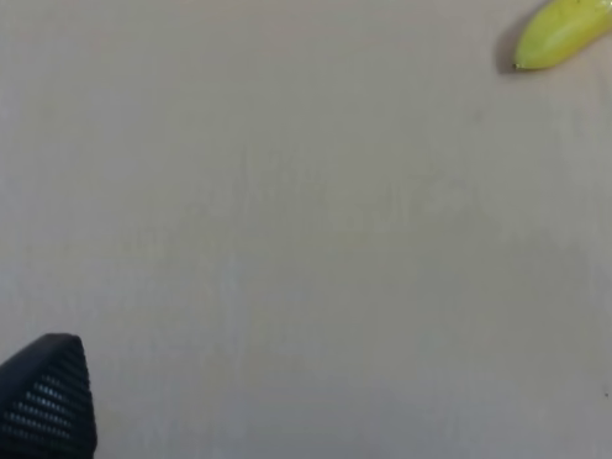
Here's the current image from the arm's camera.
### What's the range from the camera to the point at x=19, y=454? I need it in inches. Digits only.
3.9

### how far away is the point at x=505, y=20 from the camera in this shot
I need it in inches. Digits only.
19.5

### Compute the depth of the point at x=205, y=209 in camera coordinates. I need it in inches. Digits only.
16.8

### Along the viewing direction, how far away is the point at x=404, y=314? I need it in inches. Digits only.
15.3

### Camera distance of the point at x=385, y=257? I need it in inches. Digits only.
16.0

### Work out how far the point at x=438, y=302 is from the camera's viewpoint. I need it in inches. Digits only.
15.4

